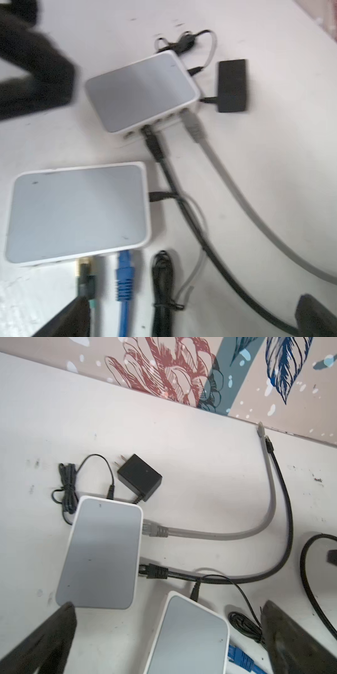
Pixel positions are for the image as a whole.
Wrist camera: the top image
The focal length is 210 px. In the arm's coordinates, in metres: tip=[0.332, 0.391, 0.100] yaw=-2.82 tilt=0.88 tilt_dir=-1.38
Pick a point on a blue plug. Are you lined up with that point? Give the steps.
Blue plug: at (125, 273)
Going straight down, the gripper lands at: (175, 294)
Gap right in the picture ≈ -0.040 m
Gap up in the picture ≈ 0.015 m
Picture right, in the arm's axes = (cos(yaw), sin(yaw)) = (cos(-2.82), sin(-2.82)) = (-0.949, -0.316)
Picture up, in the arm's axes = (-sin(yaw), cos(yaw)) = (0.316, -0.949)
Move = gap right * picture right + gap up * picture up = -0.040 * (-0.949, -0.316) + 0.015 * (0.316, -0.949) = (0.043, -0.002) m
Goal = tip + move = (0.332, 0.391) + (0.043, -0.002) = (0.375, 0.389) m
Length of the move = sqrt(0.043^2 + (-0.002)^2) = 0.043 m
Lined up (within 0.02 m)? 0.043 >= 0.02, so no
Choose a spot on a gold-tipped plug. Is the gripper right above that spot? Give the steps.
Gold-tipped plug: at (85, 276)
Going straight down, the gripper lands at: (175, 294)
Gap right in the picture ≈ -0.068 m
Gap up in the picture ≈ 0.013 m
Picture right, in the arm's axes = (cos(yaw), sin(yaw)) = (cos(-2.82), sin(-2.82)) = (-0.949, -0.316)
Picture up, in the arm's axes = (-sin(yaw), cos(yaw)) = (0.316, -0.949)
Move = gap right * picture right + gap up * picture up = -0.068 * (-0.949, -0.316) + 0.013 * (0.316, -0.949) = (0.069, 0.009) m
Goal = tip + move = (0.332, 0.391) + (0.069, 0.009) = (0.401, 0.400) m
Length of the move = sqrt(0.069^2 + 0.009^2) = 0.070 m
Lined up (within 0.02 m)? 0.070 >= 0.02, so no
